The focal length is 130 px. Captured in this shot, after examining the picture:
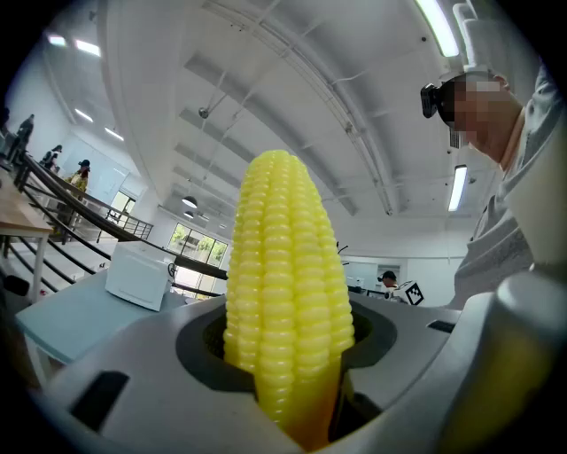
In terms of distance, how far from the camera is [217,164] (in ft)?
12.908

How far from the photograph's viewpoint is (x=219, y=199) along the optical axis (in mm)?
5463

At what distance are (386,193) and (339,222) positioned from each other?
2266 mm

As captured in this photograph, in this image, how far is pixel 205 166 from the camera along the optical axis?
3863 mm

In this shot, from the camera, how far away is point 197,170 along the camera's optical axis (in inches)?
164.41

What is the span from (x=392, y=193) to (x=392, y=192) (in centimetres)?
3.4

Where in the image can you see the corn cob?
(283, 293)

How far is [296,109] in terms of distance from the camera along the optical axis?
1.858m

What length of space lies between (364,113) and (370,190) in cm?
194.2

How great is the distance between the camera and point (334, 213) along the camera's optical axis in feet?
15.232

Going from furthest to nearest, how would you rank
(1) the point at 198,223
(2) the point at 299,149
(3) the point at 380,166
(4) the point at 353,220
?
(1) the point at 198,223 > (4) the point at 353,220 > (2) the point at 299,149 > (3) the point at 380,166

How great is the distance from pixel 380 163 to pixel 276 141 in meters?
2.149

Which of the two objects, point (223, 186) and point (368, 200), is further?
point (223, 186)

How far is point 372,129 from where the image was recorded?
5.306 ft

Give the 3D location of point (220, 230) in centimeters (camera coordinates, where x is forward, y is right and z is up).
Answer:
(682.9, -349.2, -22.4)

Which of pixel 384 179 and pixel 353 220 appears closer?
pixel 384 179

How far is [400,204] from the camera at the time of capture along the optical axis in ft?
9.673

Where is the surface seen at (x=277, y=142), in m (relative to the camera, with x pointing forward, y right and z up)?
(2.679, -0.159, 1.868)
